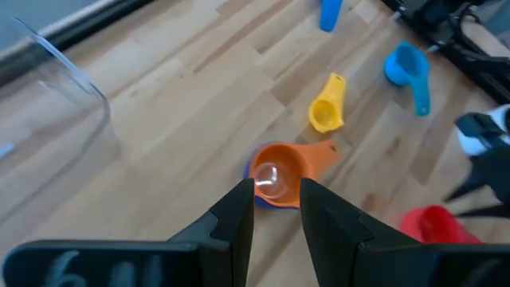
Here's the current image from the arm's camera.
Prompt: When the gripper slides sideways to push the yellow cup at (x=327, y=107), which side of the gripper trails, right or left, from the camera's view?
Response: left

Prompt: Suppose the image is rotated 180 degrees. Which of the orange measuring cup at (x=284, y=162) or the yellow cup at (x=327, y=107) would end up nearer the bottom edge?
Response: the yellow cup

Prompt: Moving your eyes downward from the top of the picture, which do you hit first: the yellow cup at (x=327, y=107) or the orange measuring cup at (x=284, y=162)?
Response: the yellow cup

